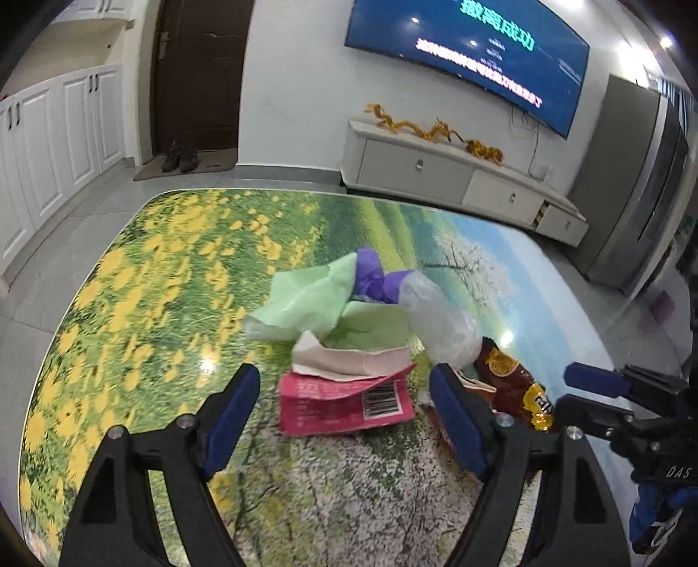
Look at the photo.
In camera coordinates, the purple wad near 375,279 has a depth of 182 mm.
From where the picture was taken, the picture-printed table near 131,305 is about 157 mm away.
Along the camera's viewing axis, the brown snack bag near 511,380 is 136 mm out.
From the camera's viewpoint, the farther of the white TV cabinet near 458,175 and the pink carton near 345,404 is the white TV cabinet.
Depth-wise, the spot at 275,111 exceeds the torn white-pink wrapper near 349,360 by 1000 mm.
